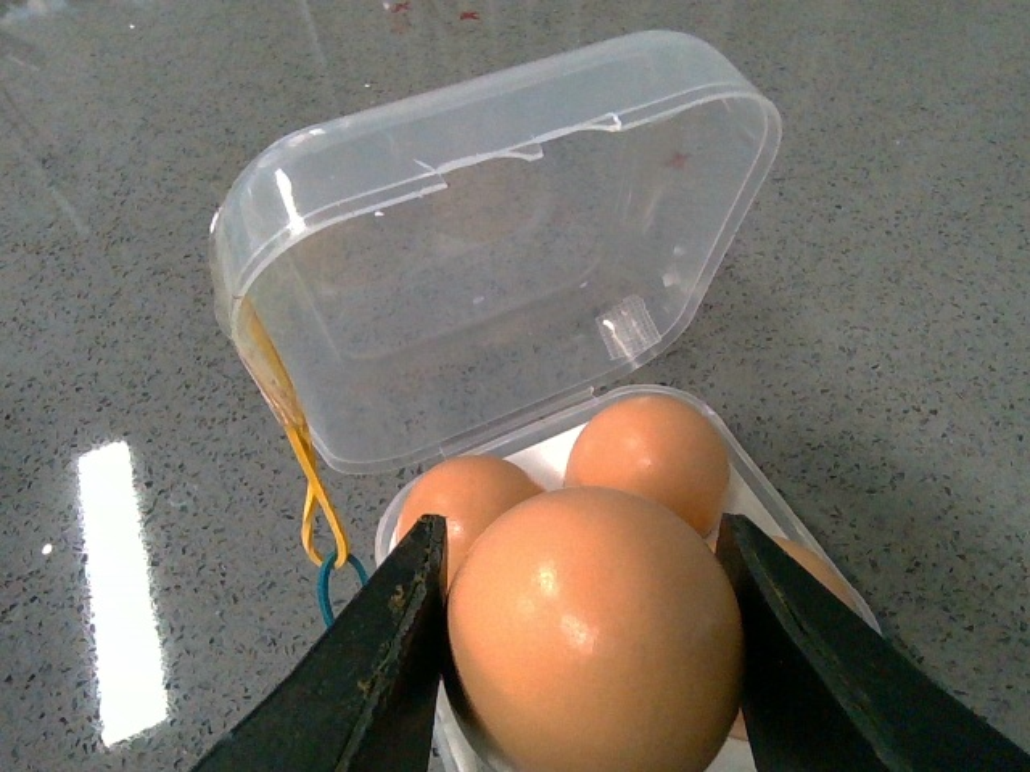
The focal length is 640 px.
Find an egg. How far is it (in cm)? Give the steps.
Location: (596, 631)
Endpoints: (449, 629), (741, 629)
Size in pixels = 741 − 449 = 292 px
Actual size ≈ 3.6 cm
Distance = focal length × actual size / size in pixels = 640 × 3.6 / 292 = 7.9 cm
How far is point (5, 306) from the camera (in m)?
0.29
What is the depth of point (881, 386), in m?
0.23
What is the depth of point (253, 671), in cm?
18.4
